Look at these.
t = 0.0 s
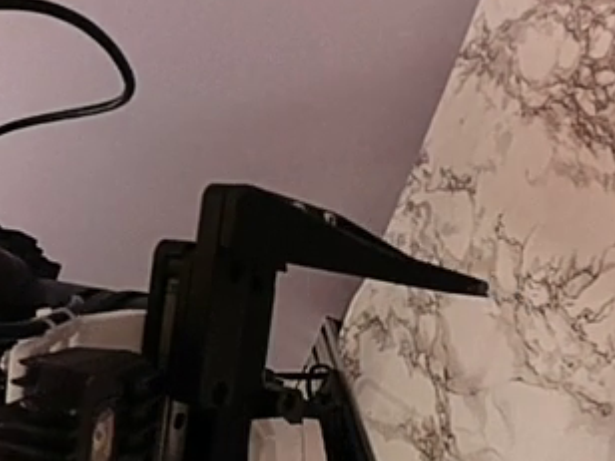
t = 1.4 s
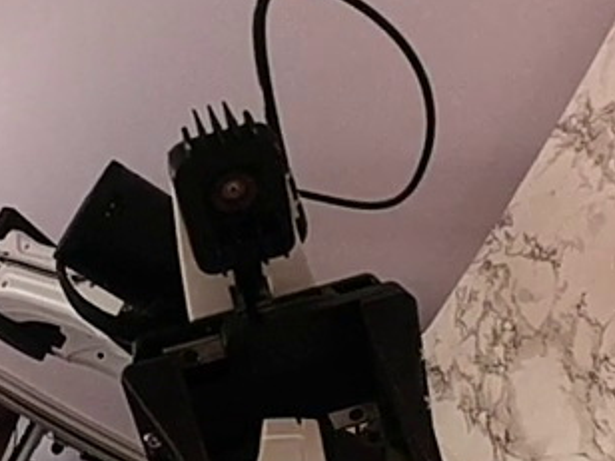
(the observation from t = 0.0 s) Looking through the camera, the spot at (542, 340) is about 39 centimetres away.
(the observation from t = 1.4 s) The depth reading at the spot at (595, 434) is 40 centimetres.
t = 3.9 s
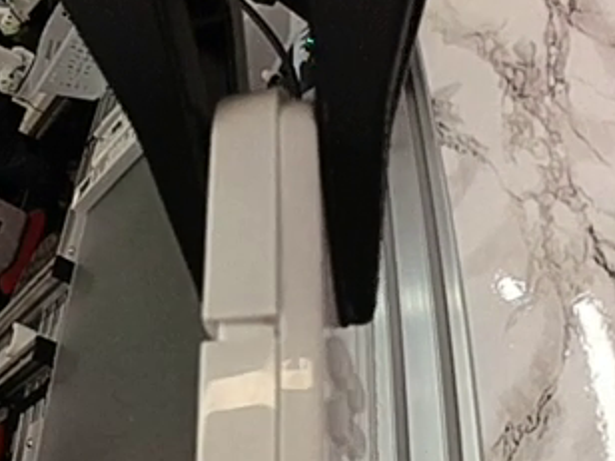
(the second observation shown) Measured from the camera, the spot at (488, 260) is 71 centimetres away.
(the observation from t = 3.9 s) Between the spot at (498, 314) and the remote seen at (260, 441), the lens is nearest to the remote seen at (260, 441).
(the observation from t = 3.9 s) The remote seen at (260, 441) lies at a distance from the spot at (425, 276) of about 29 centimetres.
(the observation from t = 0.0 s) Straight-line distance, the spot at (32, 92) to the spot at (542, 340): 61 centimetres.
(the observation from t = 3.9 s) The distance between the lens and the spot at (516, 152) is 34 centimetres.
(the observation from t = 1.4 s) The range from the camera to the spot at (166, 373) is 22 centimetres.
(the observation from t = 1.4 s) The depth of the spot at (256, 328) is 24 centimetres.
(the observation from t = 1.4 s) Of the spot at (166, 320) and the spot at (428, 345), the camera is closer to the spot at (166, 320).
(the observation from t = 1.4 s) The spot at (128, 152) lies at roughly 78 centimetres from the camera.
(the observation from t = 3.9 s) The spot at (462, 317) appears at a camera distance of 32 centimetres.
